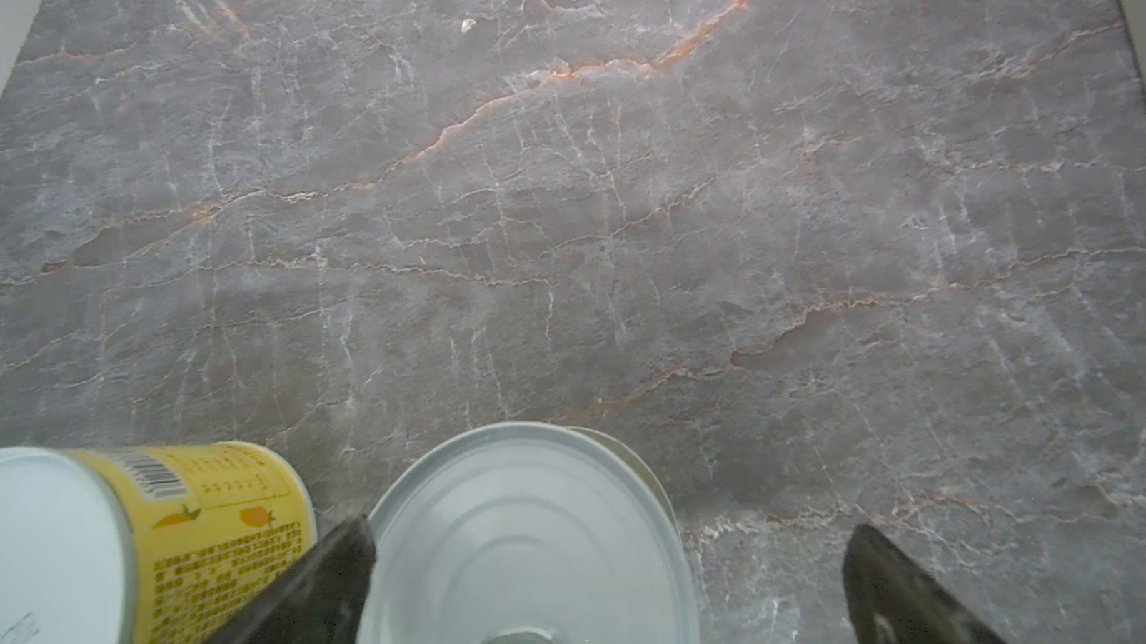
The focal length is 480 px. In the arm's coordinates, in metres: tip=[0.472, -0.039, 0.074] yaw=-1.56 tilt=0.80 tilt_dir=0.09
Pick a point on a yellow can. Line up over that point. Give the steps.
Yellow can: pixel (81, 562)
Spot straight below the gripper: (600, 543)
Offset right in the picture: about -0.116 m
Offset up in the picture: about -0.006 m
Picture right, in the arm's axes = (cos(yaw), sin(yaw)) = (cos(-1.56), sin(-1.56)) = (0.011, -1.000)
Picture up, in the arm's axes = (-sin(yaw), cos(yaw)) = (1.000, 0.011)
Move = offset right * picture right + offset up * picture up = -0.116 * (0.011, -1.000) + (-0.006) * (1.000, 0.011) = (-0.007, 0.116) m
Goal = tip + move = (0.472, -0.039) + (-0.007, 0.116) = (0.465, 0.077) m
Length of the move = sqrt((-0.007)^2 + 0.116^2) = 0.116 m
Lined up before moving (within 0.02 m)? 0.116 >= 0.02, so no
